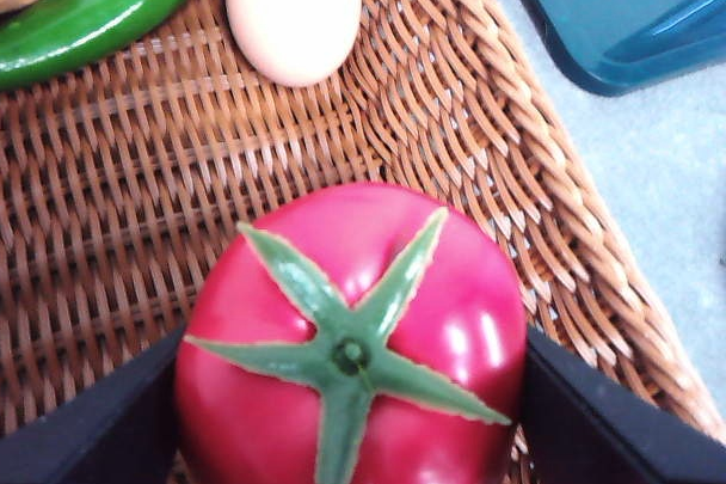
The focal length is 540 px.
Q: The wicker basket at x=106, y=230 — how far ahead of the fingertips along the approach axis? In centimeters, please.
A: 5.2 centimeters
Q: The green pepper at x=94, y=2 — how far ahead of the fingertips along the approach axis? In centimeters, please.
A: 7.3 centimeters
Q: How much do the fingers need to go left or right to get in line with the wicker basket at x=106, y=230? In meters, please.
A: left: 0.078 meters
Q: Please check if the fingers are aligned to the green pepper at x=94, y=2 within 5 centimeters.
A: no
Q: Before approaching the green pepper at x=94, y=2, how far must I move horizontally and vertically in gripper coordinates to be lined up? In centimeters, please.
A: left: 8.0 centimeters, up: 7.1 centimeters
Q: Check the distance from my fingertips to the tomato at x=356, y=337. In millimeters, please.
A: 40 millimeters
